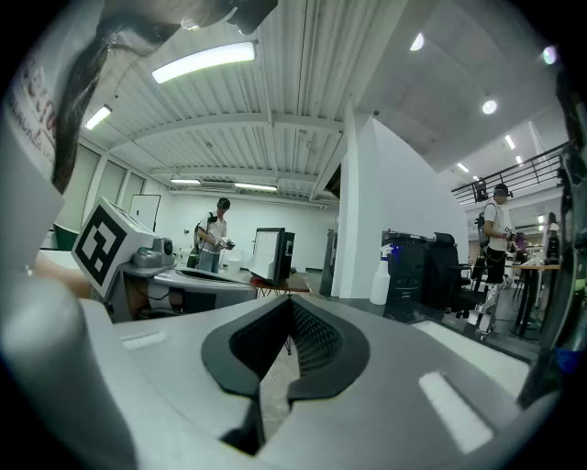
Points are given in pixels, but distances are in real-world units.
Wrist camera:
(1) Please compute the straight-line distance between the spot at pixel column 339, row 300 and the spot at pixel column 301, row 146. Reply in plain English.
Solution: Roughly 8.3 feet.
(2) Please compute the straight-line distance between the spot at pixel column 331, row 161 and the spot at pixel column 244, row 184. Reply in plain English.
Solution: Roughly 7.5 feet.
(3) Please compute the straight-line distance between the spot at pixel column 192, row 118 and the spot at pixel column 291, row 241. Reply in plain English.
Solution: Roughly 8.1 feet.
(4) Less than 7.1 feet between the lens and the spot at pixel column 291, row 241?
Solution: yep
